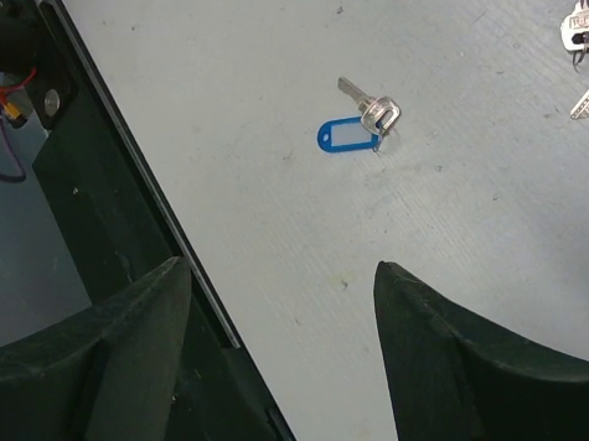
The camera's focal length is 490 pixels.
Measure the width of the blue tag at (339, 135) from the image. In millimetres, please. No need to be exact.
-> 22 millimeters
i need the depth for the blue tag at (339, 135)
(A) 337 millimeters
(B) 78 millimeters
(C) 162 millimeters
(D) 700 millimeters
-> (A)
